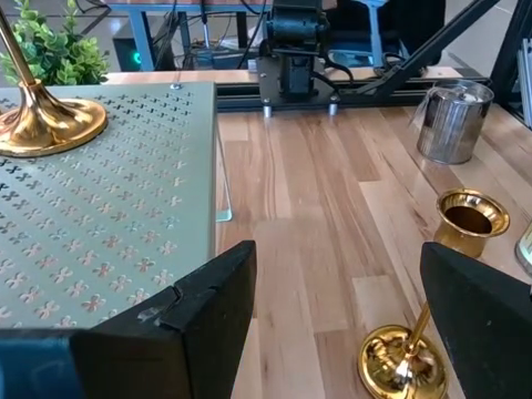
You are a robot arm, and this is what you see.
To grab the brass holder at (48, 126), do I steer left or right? Left
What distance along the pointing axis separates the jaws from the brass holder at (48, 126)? 4.6 inches
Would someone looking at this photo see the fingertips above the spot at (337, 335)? Yes
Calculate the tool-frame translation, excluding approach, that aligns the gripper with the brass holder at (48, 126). 6.5 inches to the left, 1.0 inches up
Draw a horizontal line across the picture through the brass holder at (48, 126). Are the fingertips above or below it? Below
